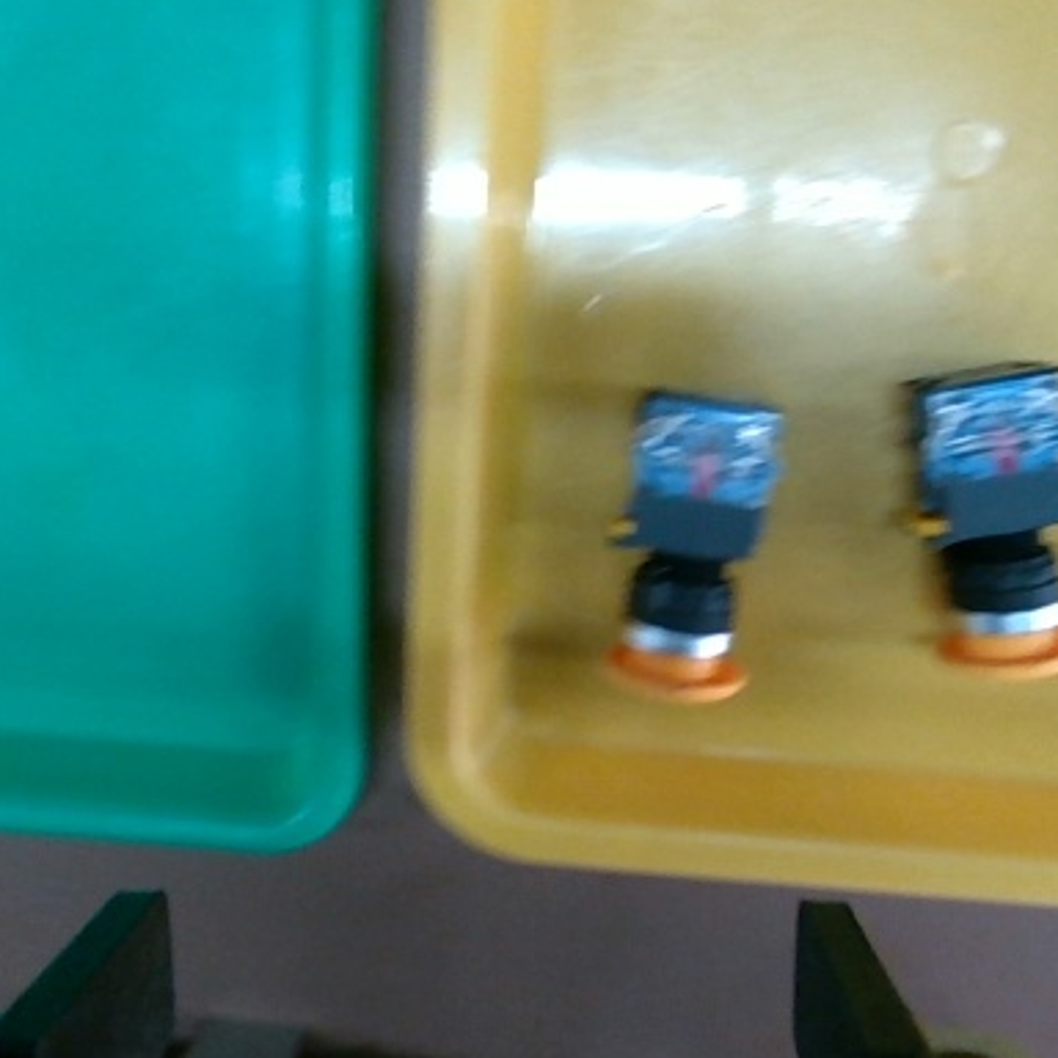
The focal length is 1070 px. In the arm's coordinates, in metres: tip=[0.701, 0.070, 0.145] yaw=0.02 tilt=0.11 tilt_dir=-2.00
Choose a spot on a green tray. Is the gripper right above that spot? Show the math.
Green tray: pixel (20, 136)
Where the gripper would land: (545, 634)
Gap right in the picture ≈ -0.137 m
Gap up in the picture ≈ 0.139 m
Picture right, in the arm's axes = (cos(yaw), sin(yaw)) = (cos(0.02), sin(0.02)) = (1.000, 0.020)
Picture up, in the arm's axes = (-sin(yaw), cos(yaw)) = (-0.020, 1.000)
Move = gap right × picture right + gap up × picture up = -0.137 × (1.000, 0.020) + 0.139 × (-0.020, 1.000) = (-0.140, 0.136) m
New position = tip + move = (0.701, 0.070) + (-0.140, 0.136) = (0.561, 0.206) m
Length of the move = √((-0.140)² + 0.136²) = 0.195 m
Lined up (within 0.02 m)? 0.195 ≥ 0.02, so no
